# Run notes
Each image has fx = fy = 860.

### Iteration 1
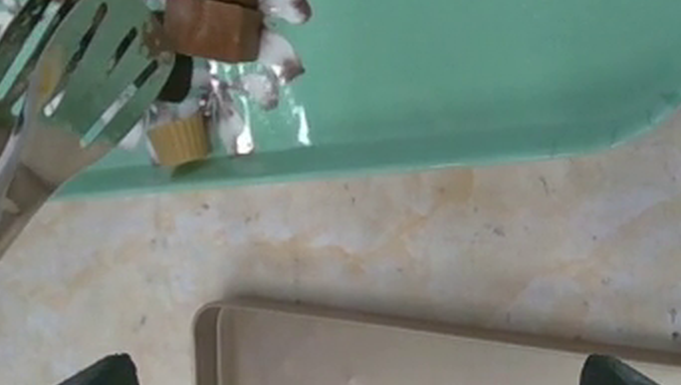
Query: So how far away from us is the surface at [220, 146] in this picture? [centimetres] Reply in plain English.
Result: Looks like 34.1cm.
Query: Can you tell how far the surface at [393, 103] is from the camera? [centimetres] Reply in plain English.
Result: It's 29.8cm away.

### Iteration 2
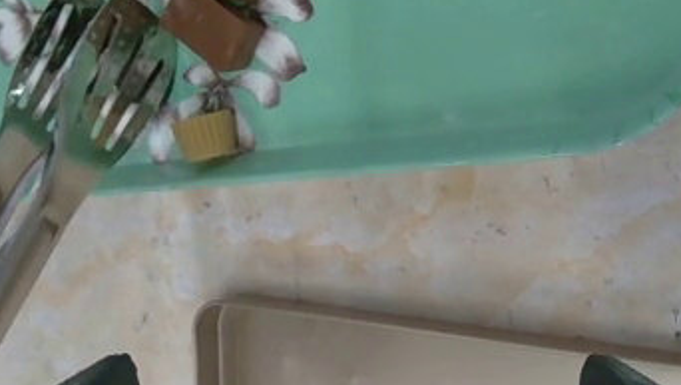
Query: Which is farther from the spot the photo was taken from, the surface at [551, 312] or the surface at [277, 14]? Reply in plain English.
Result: The surface at [277, 14] is the more distant one.
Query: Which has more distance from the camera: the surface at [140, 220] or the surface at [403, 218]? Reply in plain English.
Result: The surface at [140, 220] is further away.
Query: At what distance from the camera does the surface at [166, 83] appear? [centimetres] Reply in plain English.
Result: About 34.2cm from the camera.
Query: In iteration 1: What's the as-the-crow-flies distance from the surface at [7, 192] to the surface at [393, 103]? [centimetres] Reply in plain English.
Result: About 12.9cm apart.

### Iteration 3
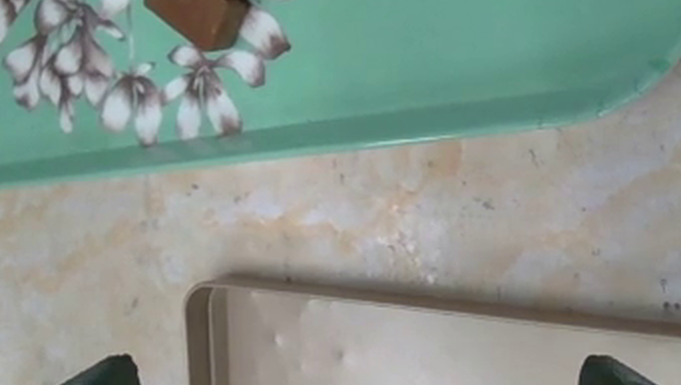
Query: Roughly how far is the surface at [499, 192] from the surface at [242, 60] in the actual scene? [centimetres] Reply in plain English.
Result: Straight line: 11.2cm.
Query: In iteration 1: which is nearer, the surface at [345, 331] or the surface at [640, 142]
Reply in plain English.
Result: It's the surface at [640, 142].
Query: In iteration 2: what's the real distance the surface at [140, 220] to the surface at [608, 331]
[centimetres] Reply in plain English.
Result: approx 20.5cm

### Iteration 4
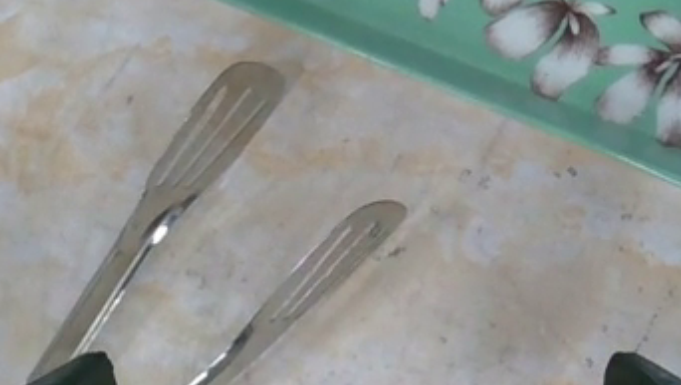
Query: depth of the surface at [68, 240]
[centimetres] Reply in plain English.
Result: 34.5cm, roughly.
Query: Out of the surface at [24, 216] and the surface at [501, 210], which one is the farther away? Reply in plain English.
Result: I'd go with the surface at [24, 216].
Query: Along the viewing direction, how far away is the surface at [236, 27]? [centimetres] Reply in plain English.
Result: The camera is 32.3cm from the surface at [236, 27].
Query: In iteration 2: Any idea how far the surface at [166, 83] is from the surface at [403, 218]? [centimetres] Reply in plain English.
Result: Roughly 11.1cm in a straight line.
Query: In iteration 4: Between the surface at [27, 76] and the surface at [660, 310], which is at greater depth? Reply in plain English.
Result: The more distant is the surface at [27, 76].
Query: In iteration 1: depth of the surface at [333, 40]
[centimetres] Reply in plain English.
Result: 30.9cm, roughly.
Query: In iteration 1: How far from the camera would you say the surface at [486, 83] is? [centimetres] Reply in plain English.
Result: Around 27.8cm.
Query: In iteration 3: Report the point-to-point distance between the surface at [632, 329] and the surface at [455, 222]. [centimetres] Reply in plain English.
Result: They're about 6.8cm apart.
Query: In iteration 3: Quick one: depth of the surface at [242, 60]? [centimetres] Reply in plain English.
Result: Somewhere near 32.8cm.
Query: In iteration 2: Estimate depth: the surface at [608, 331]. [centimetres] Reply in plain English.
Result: That's 26.5cm.
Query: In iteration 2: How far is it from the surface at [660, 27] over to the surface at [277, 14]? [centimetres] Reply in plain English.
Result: Approximately 13.7cm.
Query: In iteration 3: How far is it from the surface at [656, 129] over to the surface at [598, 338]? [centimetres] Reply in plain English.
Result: Around 6.7cm.
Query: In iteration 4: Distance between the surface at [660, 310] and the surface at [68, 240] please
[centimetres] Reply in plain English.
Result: Looks like 22.4cm.
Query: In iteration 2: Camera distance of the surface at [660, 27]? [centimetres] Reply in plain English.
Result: I'd say 24.7cm.
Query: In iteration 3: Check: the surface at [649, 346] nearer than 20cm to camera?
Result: No
